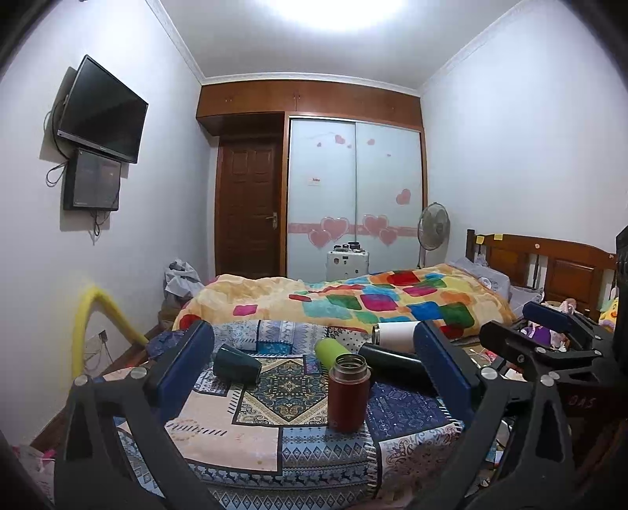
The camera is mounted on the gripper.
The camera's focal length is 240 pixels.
In this photo, of the dark green cup @ (235, 363) and the dark red flask @ (347, 392), the one closer to the camera is the dark red flask.
The distance between the lens and the colourful blanket @ (353, 298) is one hundred five centimetres.
The real-world distance between the lime green cup @ (329, 352) and the white cup @ (395, 334) is approximately seventeen centimetres.
